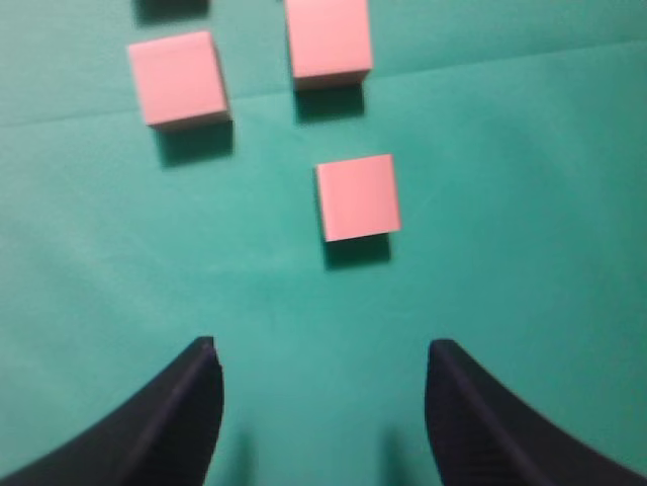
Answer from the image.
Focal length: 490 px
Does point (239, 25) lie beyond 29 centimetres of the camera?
Nope
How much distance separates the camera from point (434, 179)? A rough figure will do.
The camera is 22 centimetres from point (434, 179).
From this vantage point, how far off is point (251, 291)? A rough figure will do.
Close to 22 centimetres.
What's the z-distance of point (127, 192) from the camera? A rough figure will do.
22 centimetres.
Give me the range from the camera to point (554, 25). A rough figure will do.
Estimated at 22 centimetres.
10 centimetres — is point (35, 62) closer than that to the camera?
Nope
